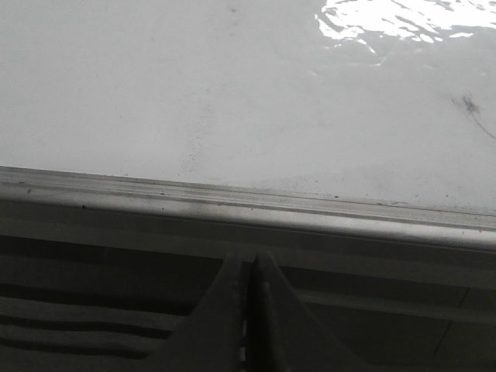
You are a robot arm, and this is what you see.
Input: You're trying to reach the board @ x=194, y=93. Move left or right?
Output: The board @ x=194, y=93? left.
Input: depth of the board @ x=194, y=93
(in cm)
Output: It's about 21.8 cm away.
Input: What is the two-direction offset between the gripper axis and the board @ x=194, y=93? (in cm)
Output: The gripper should go 2.9 cm left and 3.7 cm up.
